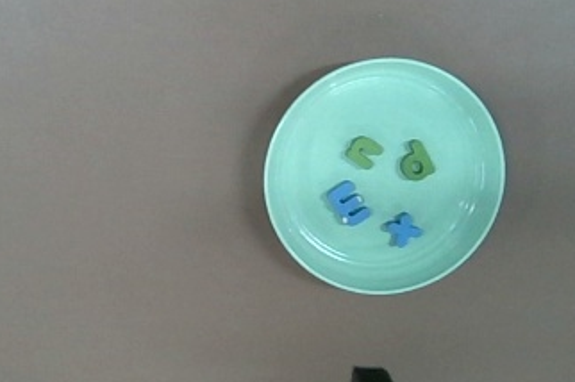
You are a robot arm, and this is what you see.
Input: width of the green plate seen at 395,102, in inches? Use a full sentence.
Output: The width across the green plate seen at 395,102 works out to 7.8 in.
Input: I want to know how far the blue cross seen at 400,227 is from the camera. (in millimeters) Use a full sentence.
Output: The z-distance from the camera to the blue cross seen at 400,227 is 592 mm.
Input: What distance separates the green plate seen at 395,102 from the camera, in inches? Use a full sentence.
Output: The distance between the lens and the green plate seen at 395,102 is 22.9 in.
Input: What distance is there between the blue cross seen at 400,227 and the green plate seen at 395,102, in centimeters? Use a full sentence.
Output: In the real scene, the blue cross seen at 400,227 and the green plate seen at 395,102 are separated by 10.7 cm, point to point.
